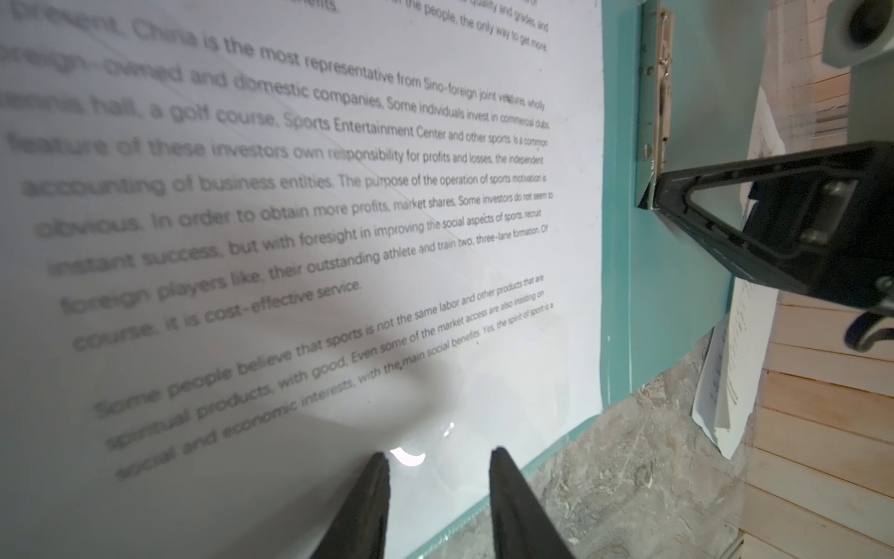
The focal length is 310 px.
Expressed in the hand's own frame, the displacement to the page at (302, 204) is 3.2 centimetres to the left, 7.0 centimetres up and 1.5 centimetres forward.
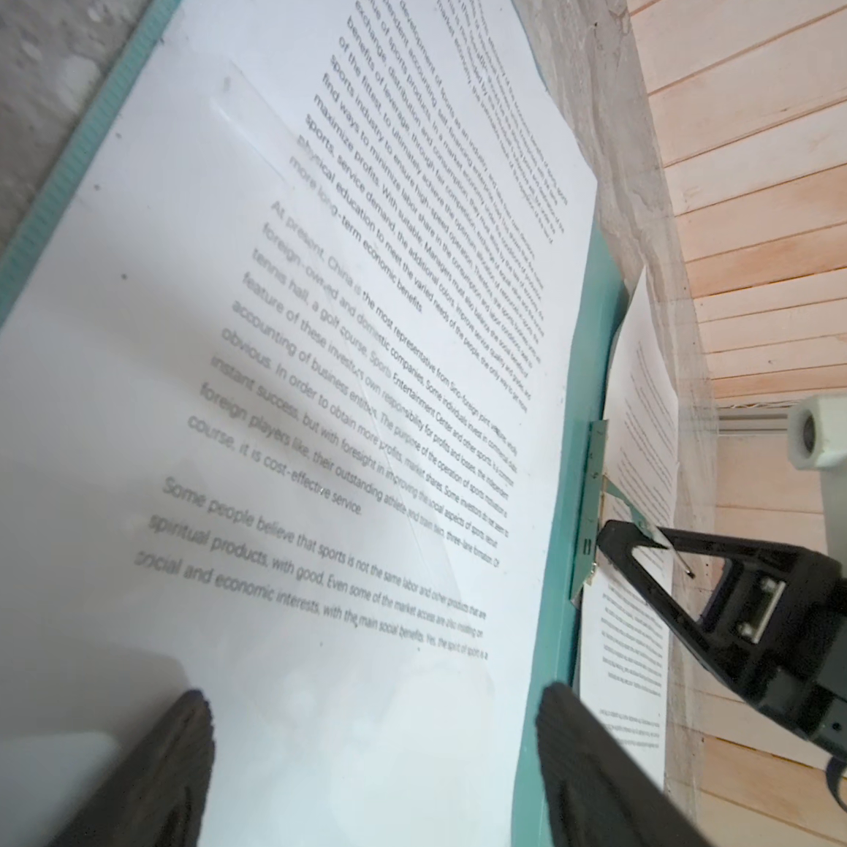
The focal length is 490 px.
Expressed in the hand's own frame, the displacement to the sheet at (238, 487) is 2.8 centimetres to the left, 3.0 centimetres up and 2.8 centimetres forward.
